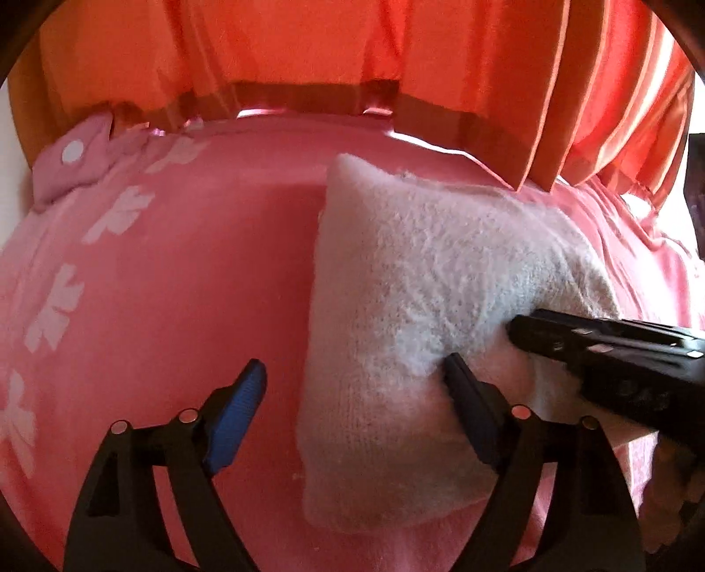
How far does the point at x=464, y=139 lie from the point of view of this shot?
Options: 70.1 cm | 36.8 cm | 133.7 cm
36.8 cm
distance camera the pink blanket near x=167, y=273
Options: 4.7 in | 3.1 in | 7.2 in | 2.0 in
7.2 in
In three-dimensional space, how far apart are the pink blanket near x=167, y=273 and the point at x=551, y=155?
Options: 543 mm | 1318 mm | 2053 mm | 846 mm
543 mm
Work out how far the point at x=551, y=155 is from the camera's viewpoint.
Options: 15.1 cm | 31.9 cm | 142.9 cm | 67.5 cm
31.9 cm
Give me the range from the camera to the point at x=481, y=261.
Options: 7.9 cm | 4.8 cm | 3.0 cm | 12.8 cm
12.8 cm
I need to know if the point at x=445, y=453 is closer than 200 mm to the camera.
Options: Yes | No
Yes
